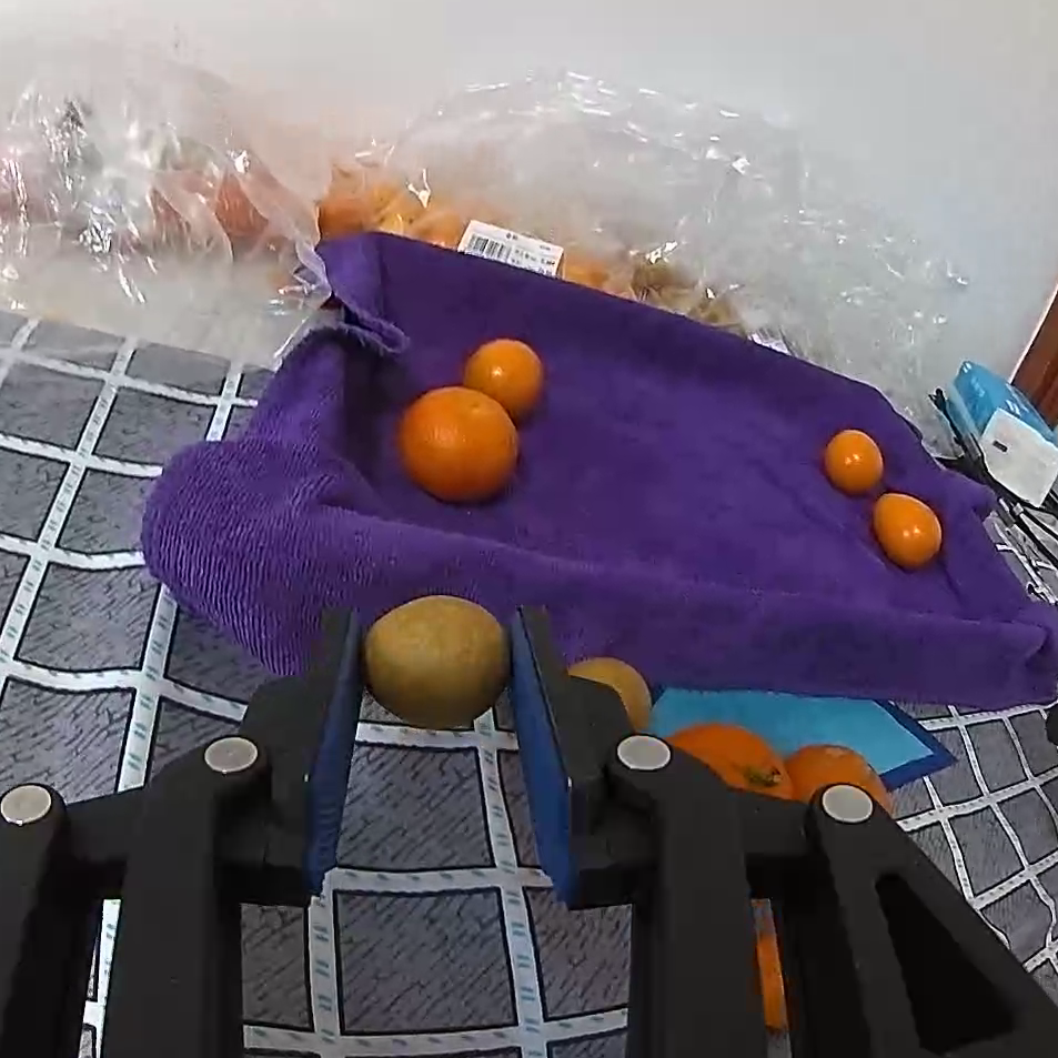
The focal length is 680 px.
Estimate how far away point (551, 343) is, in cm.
33.1
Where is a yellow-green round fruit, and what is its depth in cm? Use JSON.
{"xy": [434, 654], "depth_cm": 10.7}
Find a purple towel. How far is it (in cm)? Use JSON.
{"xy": [681, 534], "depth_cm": 24.5}
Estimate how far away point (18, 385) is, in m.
0.206
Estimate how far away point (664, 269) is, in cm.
41.0
